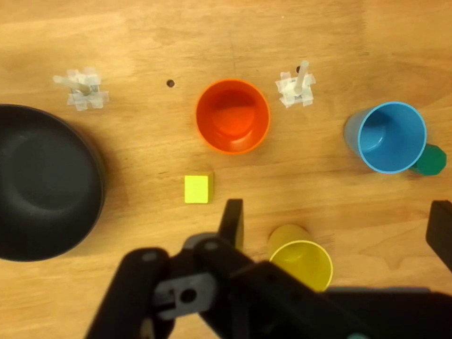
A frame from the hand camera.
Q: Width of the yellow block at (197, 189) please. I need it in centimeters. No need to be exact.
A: 4
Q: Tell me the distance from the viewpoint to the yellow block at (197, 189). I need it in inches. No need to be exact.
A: 17
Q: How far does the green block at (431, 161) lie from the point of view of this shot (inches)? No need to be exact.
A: 17
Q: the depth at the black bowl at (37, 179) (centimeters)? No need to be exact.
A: 42
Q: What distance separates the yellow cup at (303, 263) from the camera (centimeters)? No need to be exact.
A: 46
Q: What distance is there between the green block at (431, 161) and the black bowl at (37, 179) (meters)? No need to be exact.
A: 0.49
